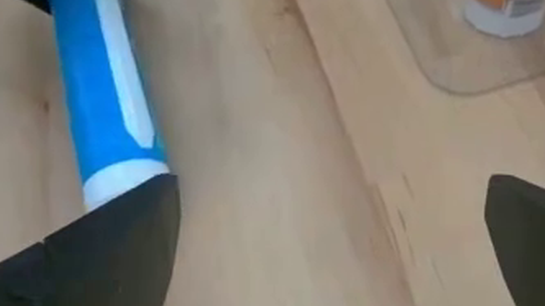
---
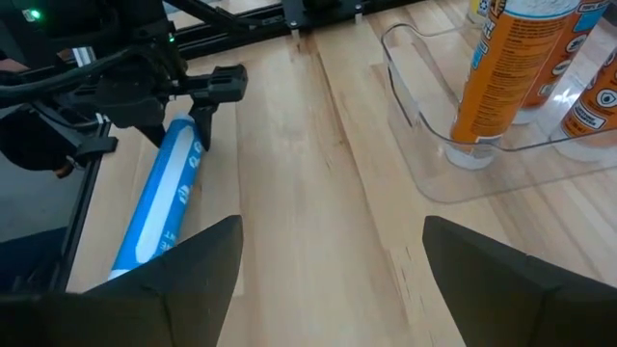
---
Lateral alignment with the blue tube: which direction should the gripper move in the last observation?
left
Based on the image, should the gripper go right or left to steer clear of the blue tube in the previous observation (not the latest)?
right
